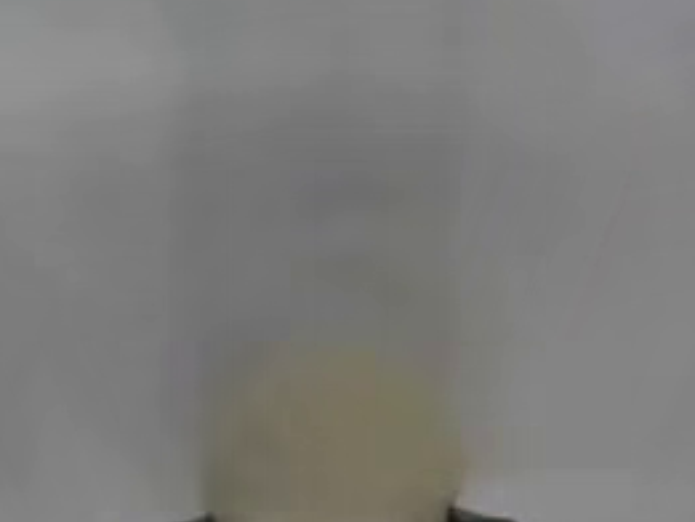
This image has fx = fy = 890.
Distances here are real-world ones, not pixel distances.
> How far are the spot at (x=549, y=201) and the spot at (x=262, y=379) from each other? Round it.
10 cm
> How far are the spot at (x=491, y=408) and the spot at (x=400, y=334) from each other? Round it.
4 cm
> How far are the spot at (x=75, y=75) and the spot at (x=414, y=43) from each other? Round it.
9 cm
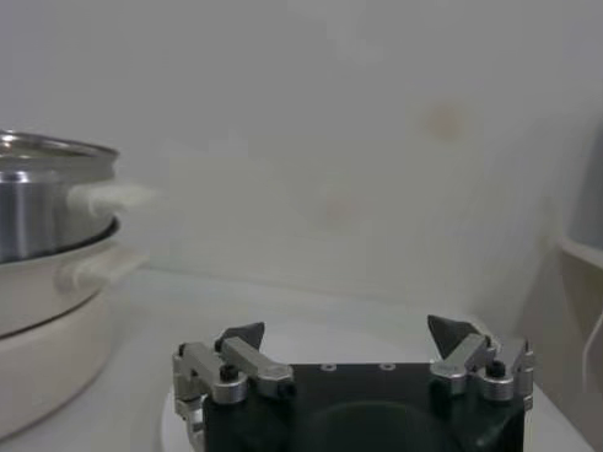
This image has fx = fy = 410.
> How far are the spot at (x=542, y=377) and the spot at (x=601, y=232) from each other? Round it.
28 cm
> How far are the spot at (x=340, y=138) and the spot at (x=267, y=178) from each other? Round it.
14 cm
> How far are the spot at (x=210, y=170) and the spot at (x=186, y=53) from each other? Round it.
18 cm
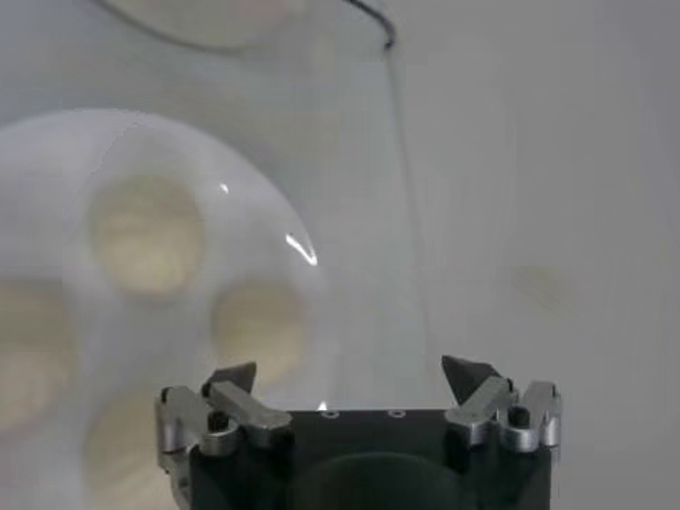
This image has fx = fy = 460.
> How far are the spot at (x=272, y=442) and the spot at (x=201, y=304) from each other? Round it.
21 cm
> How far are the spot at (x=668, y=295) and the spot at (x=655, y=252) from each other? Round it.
4 cm
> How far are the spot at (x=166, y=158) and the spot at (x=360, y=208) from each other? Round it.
21 cm
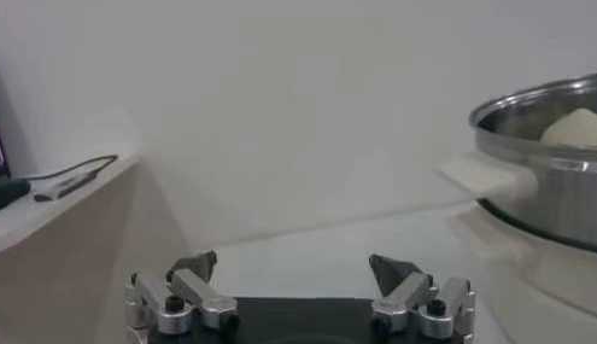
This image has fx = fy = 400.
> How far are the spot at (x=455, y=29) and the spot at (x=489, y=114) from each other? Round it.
28 cm
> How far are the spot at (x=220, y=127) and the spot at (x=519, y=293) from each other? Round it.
51 cm
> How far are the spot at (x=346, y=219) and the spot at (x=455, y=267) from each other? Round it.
23 cm
